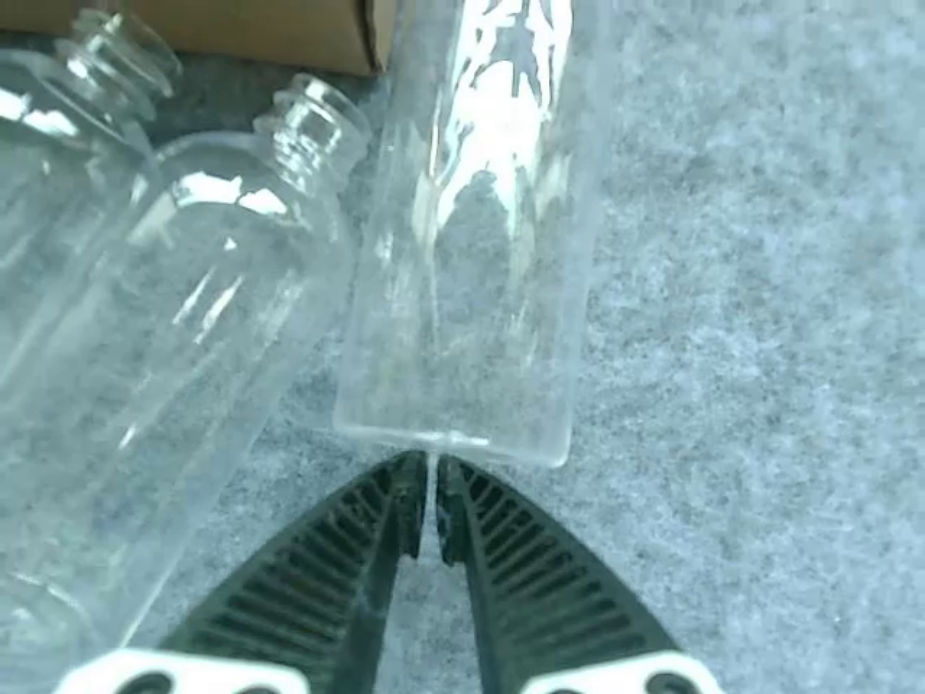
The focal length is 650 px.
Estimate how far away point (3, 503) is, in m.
0.132
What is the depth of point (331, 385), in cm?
13.8
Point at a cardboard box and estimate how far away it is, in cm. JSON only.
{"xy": [328, 35], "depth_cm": 13.3}
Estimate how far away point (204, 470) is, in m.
0.134
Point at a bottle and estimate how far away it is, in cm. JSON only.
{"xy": [217, 281], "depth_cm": 13.8}
